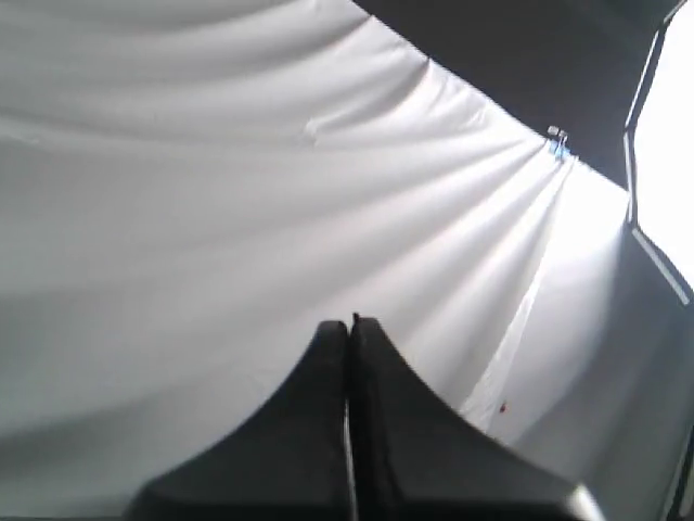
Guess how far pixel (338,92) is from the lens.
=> roughly 28.0 inches
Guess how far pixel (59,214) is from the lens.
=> roughly 21.4 inches
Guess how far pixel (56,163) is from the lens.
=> roughly 21.4 inches
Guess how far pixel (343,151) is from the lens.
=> roughly 28.1 inches
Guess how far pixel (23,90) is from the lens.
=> roughly 20.6 inches
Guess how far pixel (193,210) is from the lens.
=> roughly 24.2 inches
